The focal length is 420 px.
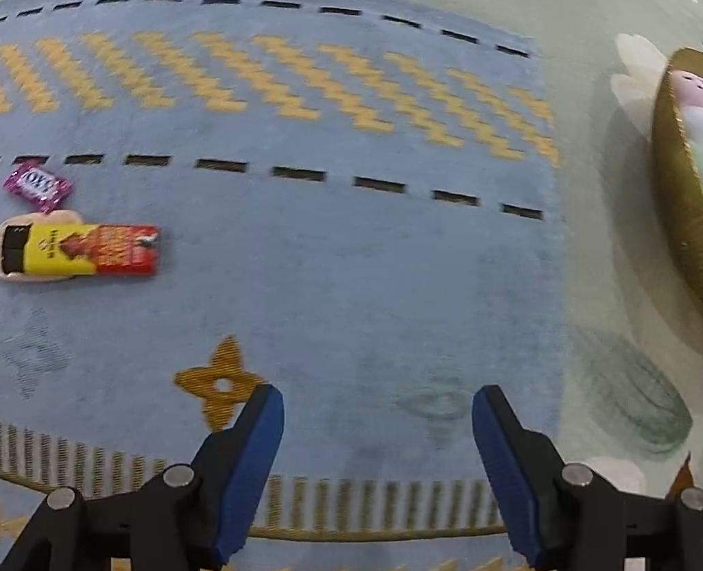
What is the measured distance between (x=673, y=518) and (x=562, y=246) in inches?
7.27

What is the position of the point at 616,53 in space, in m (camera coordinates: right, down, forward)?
(0.229, -0.206, 0.276)

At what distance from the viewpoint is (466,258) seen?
20.7 cm

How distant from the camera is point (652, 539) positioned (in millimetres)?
57

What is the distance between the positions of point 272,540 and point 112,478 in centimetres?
7.9

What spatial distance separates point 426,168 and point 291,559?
0.204 m

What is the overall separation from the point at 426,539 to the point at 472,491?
3.2 centimetres

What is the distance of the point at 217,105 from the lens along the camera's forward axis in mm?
204

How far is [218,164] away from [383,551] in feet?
0.662

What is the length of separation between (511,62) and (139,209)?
248mm

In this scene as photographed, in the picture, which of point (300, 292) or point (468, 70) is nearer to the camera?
point (300, 292)

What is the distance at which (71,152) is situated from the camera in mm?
186

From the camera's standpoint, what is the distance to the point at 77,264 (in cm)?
16.5

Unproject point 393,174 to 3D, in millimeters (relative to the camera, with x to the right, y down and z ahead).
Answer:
(21, -57, 211)

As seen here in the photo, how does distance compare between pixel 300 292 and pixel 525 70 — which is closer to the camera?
pixel 300 292

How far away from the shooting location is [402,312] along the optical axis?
19.6 cm

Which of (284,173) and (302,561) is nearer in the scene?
(302,561)

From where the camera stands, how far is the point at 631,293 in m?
0.222

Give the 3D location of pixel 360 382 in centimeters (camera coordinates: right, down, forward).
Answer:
(0.4, 4.3, 18.6)

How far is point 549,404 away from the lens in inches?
7.78

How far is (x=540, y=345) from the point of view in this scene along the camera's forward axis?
20.4 cm
